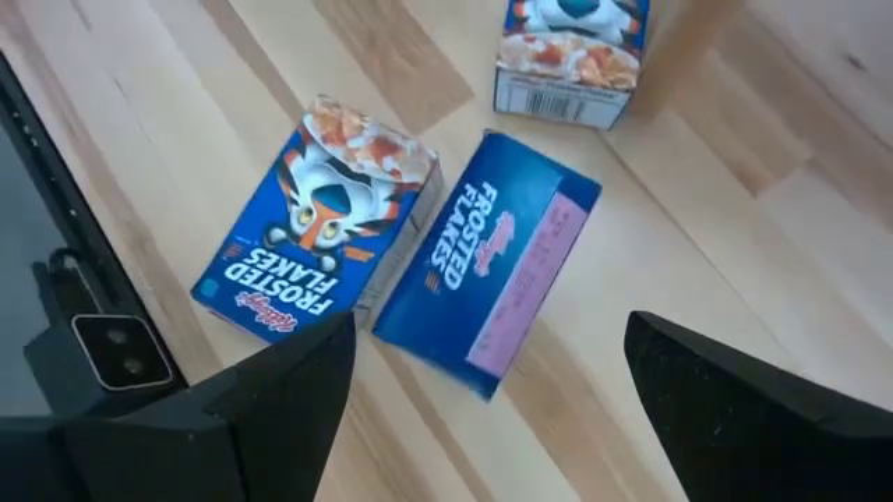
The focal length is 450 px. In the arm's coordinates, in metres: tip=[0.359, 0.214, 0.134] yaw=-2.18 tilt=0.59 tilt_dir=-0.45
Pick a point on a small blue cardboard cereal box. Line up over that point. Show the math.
Small blue cardboard cereal box: pixel (456, 315)
Spot straight below the gripper: (493, 332)
Gap right in the image ≈ -0.011 m
Gap up in the image ≈ 0.005 m
Image right, in the arm's axes = (cos(yaw), sin(yaw)) = (cos(-2.18), sin(-2.18)) = (-0.572, -0.820)
Image up, in the arm's axes = (-sin(yaw), cos(yaw)) = (0.820, -0.572)
Move = gap right * image right + gap up * image up = -0.011 * (-0.572, -0.820) + 0.005 * (0.820, -0.572) = (0.010, 0.006) m
Target = tip + move = (0.359, 0.214) + (0.010, 0.006) = (0.369, 0.220) m
Distance to move = sqrt(0.010^2 + 0.006^2) = 0.012 m
Lined up to begin with (within 0.02 m)? 0.012 < 0.02, so yes
